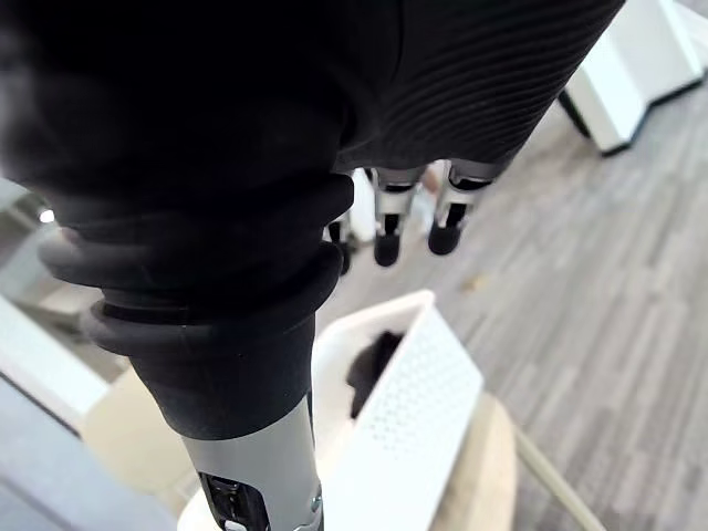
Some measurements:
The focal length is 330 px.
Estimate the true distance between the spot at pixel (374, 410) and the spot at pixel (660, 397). 64.8 centimetres
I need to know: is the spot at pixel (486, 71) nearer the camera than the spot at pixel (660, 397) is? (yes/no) yes
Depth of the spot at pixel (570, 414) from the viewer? 74.2 centimetres
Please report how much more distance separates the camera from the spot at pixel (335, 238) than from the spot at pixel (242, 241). 21.0 centimetres
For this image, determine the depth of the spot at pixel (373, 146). 6.9 centimetres
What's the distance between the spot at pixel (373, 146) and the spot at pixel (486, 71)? 2.3 centimetres
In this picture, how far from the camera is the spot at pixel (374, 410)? 37.3 centimetres
